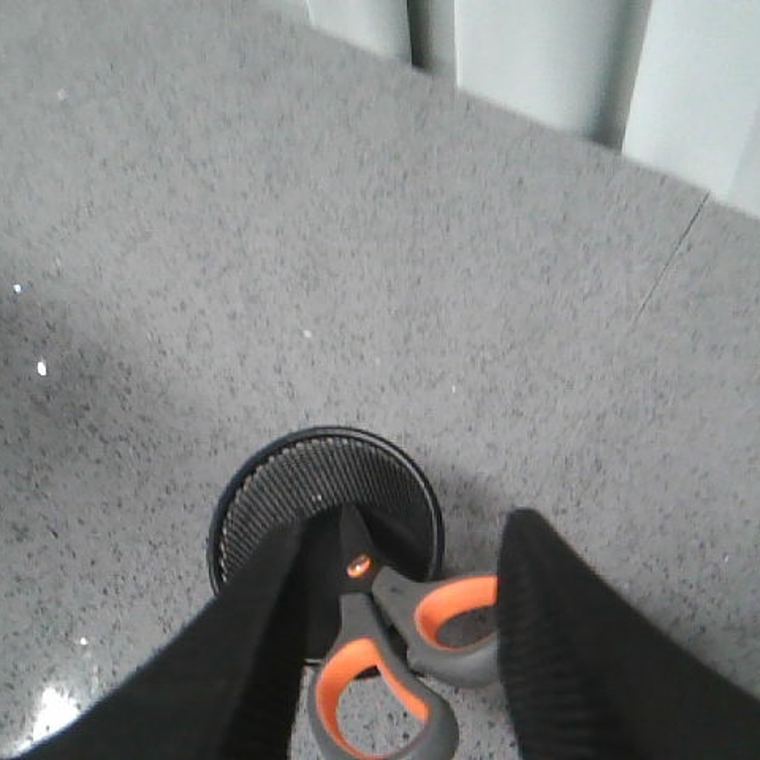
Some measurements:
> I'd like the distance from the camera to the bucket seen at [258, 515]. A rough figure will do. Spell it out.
thirty-two centimetres
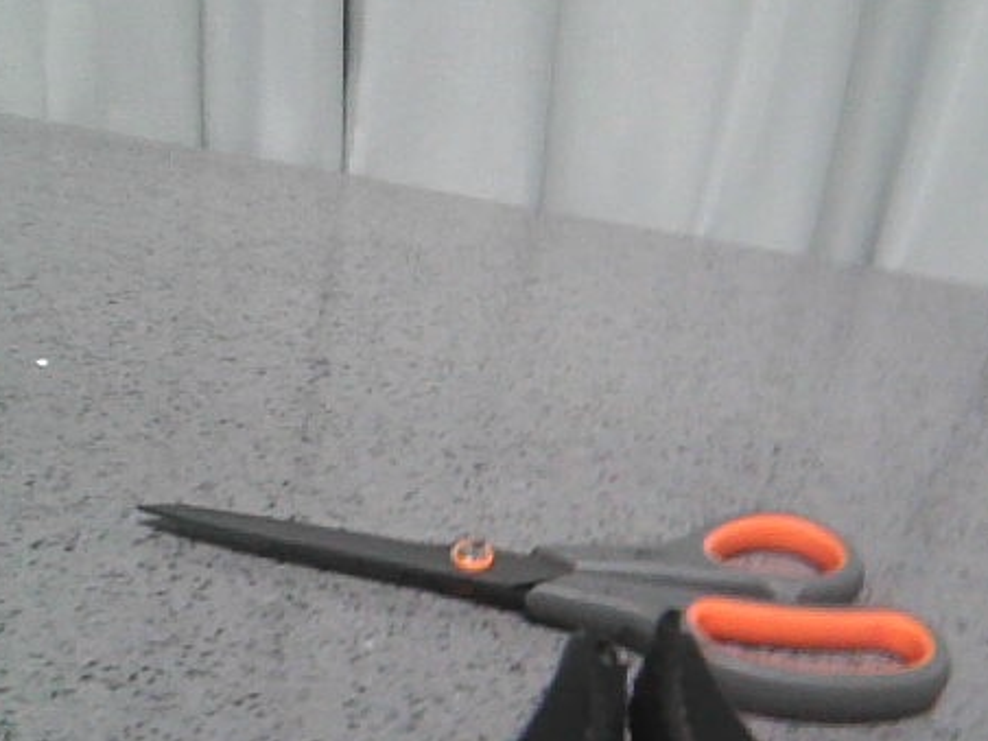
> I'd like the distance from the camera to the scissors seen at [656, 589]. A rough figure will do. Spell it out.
twenty-seven centimetres
